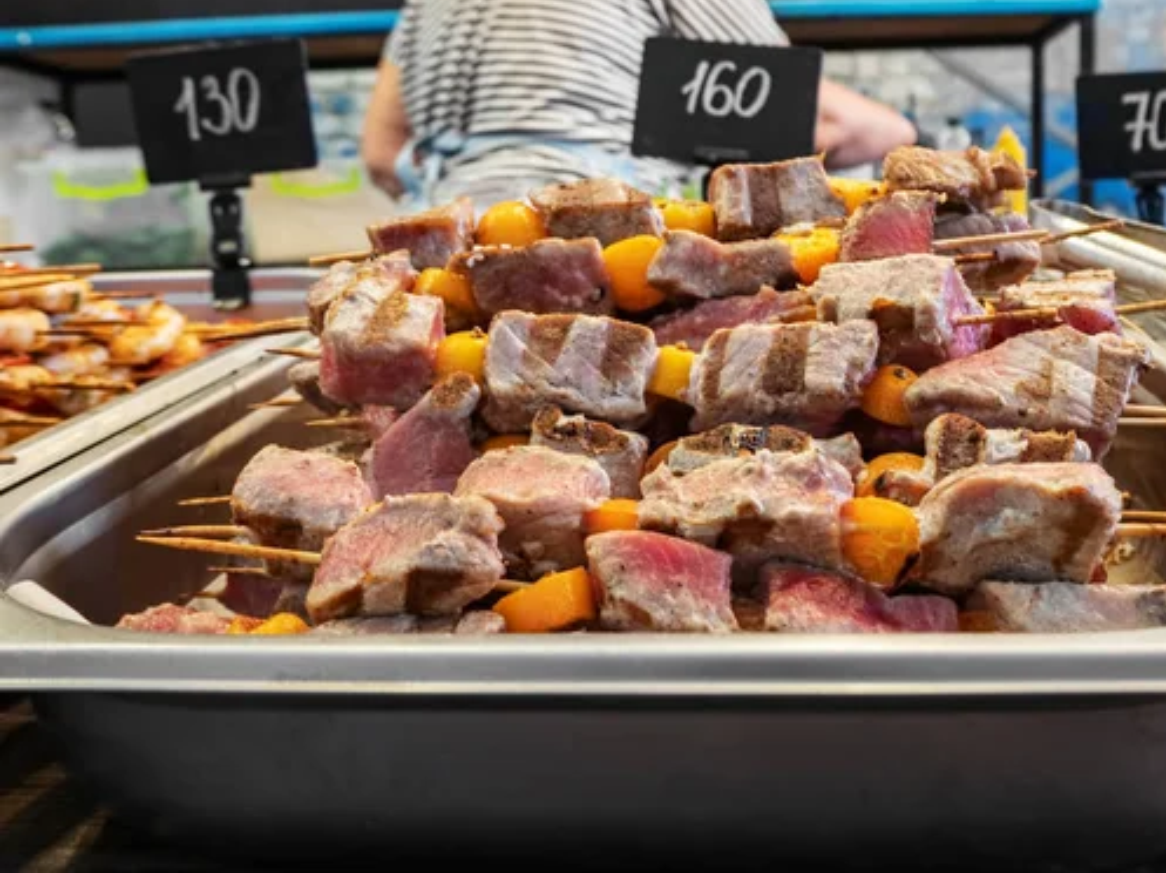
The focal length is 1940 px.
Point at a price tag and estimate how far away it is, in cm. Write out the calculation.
Location: (726, 102)
Edges: (636, 104), (815, 102)
Span in pixels = √((815 − 636)² + (104 − 102)²) = 179 px
Actual span ≈ 7.8 cm
Distance = focal length × actual span / span in pixels = 1940 × 7.8 / 179 = 84.5 cm
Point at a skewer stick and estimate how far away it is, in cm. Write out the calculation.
Location: (233, 550)
Edges: (137, 538), (320, 559)
Span in pixels = √((320 − 137)² + (559 − 538)²) = 184 px
Actual span ≈ 4.7 cm
Distance = focal length × actual span / span in pixels = 1940 × 4.7 / 184 = 49.6 cm
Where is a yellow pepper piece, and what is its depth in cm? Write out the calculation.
Location: (550, 604)
Edges: (498, 613), (594, 592)
Span in pixels = √((594 − 498)² + (613 − 592)²) = 98 px
Actual span ≈ 2.4 cm
Distance = focal length × actual span / span in pixels = 1940 × 2.4 / 98 = 47.5 cm
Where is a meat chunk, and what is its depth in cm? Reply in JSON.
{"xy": [1089, 606], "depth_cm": 45.6}
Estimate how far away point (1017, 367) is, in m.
0.509
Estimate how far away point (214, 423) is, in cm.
65.1
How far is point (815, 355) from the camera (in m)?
0.511
